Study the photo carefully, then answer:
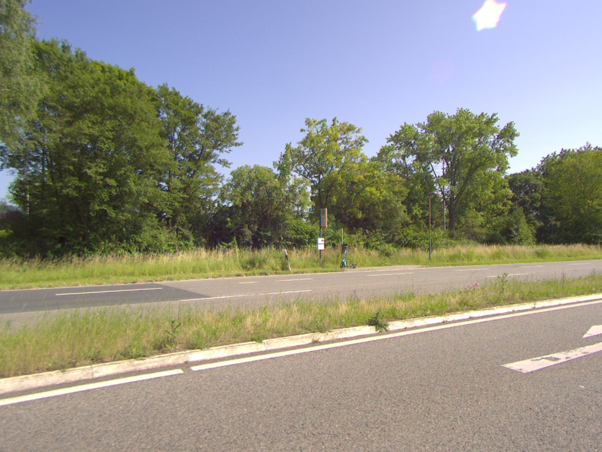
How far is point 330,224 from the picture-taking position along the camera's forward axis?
37.9 metres

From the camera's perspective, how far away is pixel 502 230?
60.6 m

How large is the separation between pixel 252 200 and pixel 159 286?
19968mm

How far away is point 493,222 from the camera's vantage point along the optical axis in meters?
63.4

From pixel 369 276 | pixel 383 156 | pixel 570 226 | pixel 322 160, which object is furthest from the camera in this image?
pixel 570 226

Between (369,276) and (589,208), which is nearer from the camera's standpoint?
(369,276)

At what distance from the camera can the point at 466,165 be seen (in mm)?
51981

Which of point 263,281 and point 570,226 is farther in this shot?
point 570,226

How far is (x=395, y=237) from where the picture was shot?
145 ft

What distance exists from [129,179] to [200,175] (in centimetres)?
1054

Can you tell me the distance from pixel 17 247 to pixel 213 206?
1488cm

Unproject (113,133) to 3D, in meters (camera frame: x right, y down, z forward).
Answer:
(-11.10, -5.28, 23.67)

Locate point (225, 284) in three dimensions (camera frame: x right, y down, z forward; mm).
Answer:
(-2505, 1853, 13321)

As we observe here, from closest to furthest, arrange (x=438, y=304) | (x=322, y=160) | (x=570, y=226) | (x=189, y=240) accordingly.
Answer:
1. (x=438, y=304)
2. (x=189, y=240)
3. (x=322, y=160)
4. (x=570, y=226)

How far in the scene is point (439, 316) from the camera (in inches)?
276

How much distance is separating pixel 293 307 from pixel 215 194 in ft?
88.0

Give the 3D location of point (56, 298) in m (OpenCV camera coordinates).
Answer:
(-6.16, 1.76, 9.95)

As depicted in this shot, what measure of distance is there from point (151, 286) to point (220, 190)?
59.0 feet

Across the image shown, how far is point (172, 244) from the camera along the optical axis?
28.1 m

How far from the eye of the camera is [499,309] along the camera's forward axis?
791 cm

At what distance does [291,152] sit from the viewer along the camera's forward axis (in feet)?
126

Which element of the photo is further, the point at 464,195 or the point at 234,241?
the point at 464,195

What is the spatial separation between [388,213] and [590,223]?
74.1 feet
